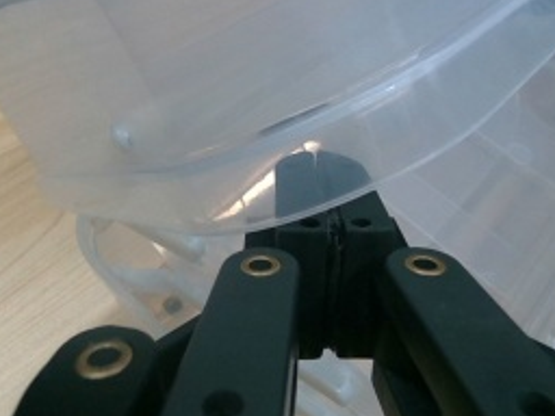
- range to pixel 334,269: 0.090 meters.
- camera range to pixel 471,386: 0.053 meters.
- pixel 304,278/pixel 478,230 closer to camera: Pixel 304,278.
- which farther pixel 410,252 or pixel 497,386: Pixel 410,252.
- pixel 428,239 camera distance: 0.341 meters.
